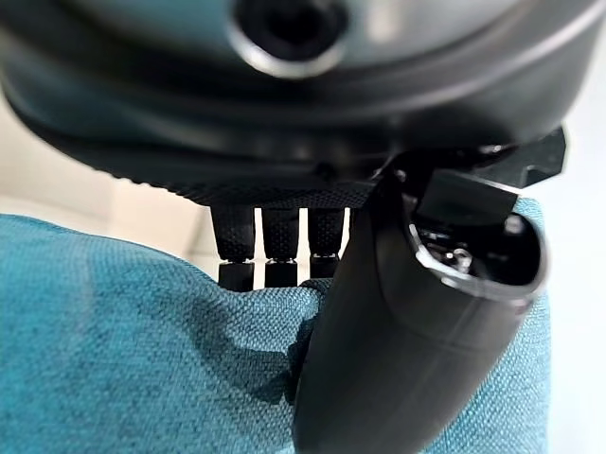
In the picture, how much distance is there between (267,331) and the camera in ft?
0.313

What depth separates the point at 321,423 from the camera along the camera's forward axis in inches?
3.52

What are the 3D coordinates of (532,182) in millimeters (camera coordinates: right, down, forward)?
(51, -13, 68)

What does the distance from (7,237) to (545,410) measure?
0.664ft

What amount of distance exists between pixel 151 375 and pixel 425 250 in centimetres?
9.3

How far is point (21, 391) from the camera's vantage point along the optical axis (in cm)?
8.7

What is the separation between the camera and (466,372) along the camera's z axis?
0.072m

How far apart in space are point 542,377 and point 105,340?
0.504ft

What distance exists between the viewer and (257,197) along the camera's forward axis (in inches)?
3.48

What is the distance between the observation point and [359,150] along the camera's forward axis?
0.199 ft

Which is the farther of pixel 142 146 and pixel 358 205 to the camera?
pixel 358 205

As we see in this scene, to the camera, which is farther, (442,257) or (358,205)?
(358,205)

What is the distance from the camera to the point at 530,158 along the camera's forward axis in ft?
0.220

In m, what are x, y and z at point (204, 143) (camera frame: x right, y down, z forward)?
(-0.024, -0.020, 0.062)

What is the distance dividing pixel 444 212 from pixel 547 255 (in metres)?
0.025

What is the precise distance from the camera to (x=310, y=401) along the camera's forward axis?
91 mm

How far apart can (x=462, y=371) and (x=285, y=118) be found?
73mm

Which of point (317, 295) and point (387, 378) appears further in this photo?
point (317, 295)

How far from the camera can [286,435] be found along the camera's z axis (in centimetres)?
9.5

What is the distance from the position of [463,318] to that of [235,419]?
0.077 m

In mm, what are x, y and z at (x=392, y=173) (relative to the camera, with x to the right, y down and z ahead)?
(18, -15, 69)
